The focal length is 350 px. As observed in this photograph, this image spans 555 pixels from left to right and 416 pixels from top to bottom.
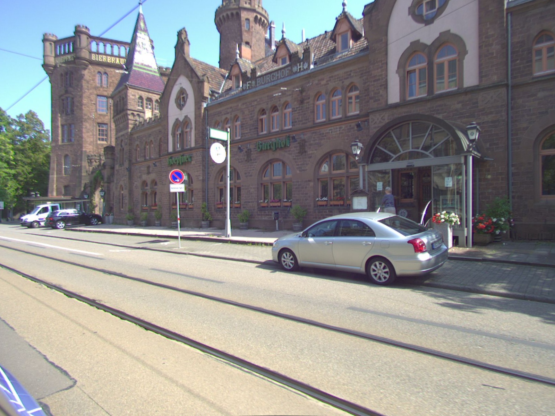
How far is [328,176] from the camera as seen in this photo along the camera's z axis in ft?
55.5

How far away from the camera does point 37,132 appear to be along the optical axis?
6726cm

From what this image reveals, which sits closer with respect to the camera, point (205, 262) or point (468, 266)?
point (468, 266)

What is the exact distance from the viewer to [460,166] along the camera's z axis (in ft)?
42.1

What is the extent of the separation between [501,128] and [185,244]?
13526 millimetres

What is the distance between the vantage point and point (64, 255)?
515 inches

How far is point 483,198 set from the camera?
39.6ft

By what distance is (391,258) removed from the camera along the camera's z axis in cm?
715

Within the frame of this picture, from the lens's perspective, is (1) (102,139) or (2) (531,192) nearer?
(2) (531,192)

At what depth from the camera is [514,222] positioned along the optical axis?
1167 centimetres

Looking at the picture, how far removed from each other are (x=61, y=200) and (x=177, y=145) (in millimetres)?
23216

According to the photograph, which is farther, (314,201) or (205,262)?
(314,201)

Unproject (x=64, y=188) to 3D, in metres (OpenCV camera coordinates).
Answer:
(-26.57, -2.36, 43.51)

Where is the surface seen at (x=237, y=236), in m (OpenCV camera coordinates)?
(-1.92, 1.36, 16.71)

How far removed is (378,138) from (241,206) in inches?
409

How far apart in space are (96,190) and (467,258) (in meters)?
38.9

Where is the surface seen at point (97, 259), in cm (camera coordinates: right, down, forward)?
(-603, 168, 1168)

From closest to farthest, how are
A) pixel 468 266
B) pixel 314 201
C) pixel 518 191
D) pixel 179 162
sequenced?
pixel 468 266 < pixel 518 191 < pixel 314 201 < pixel 179 162

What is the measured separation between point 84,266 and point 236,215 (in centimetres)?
1063

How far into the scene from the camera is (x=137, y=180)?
29293mm

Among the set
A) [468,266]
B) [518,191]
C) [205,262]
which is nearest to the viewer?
[468,266]

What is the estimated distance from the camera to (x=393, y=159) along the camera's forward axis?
12.2 m

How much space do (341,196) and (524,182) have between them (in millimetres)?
7464
